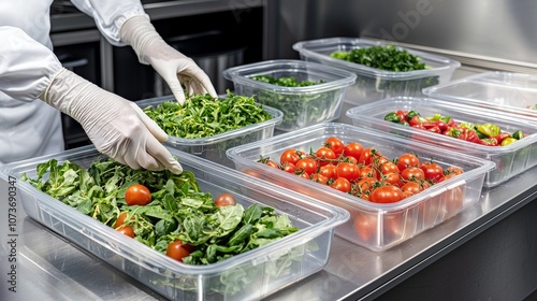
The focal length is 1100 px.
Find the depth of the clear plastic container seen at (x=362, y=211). Approximately 1.42 m
